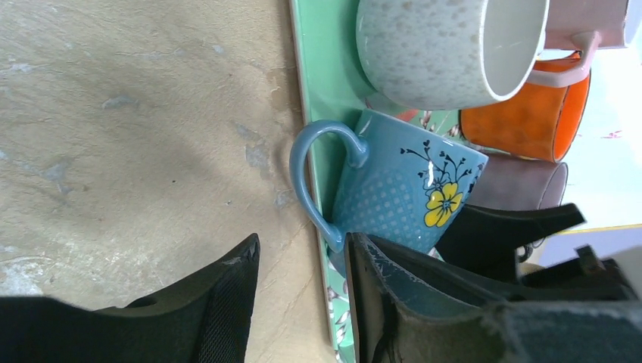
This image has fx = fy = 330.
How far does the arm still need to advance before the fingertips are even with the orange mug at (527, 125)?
14.0 centimeters
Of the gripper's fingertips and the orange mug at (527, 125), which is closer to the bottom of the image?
The gripper's fingertips
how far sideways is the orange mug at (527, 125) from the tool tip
Right by 17.9 centimeters
